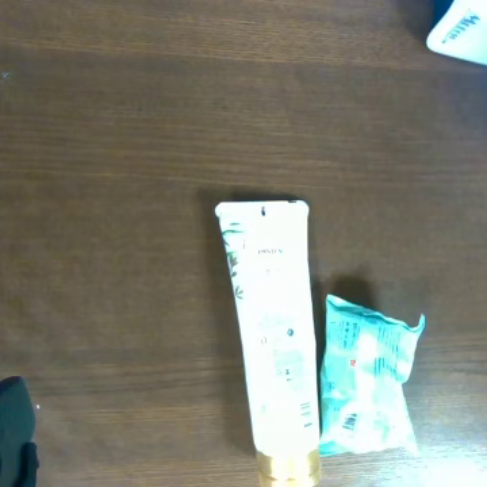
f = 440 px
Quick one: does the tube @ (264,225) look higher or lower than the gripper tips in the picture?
higher
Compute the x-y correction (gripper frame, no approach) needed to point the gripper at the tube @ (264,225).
right by 0.007 m and down by 0.065 m
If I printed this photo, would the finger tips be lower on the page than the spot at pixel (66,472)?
no
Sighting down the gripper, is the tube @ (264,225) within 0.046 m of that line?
no
